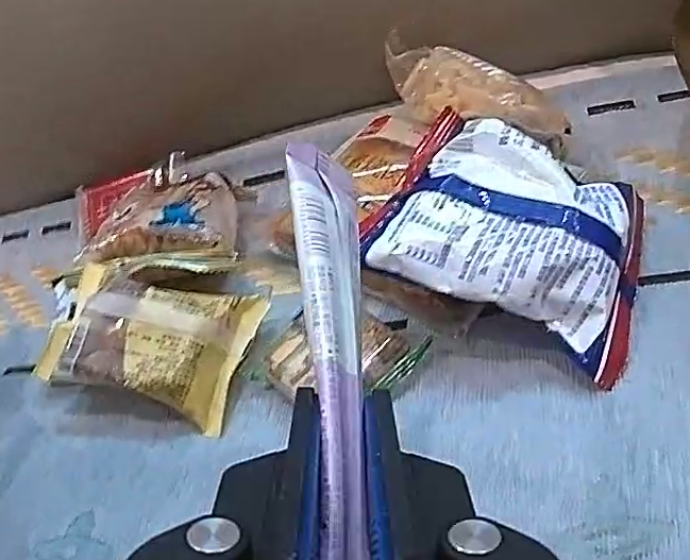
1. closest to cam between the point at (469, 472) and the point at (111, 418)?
the point at (469, 472)
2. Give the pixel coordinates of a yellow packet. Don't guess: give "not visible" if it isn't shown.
(155, 345)
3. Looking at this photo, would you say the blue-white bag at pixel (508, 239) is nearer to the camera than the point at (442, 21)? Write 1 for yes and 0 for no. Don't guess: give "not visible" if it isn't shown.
1
